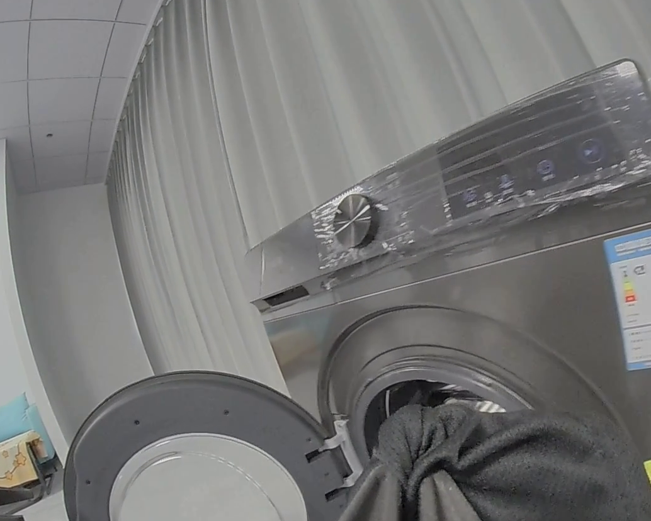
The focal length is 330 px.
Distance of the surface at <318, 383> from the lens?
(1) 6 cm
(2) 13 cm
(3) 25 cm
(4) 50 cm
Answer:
(4)
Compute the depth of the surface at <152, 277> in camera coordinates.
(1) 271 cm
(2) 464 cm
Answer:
(1)
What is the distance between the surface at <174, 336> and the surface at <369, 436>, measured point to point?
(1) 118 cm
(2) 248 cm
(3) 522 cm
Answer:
(2)
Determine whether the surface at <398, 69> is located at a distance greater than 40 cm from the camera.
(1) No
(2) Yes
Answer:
(2)
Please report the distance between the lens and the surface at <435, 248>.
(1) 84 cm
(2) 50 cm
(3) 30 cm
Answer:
(3)
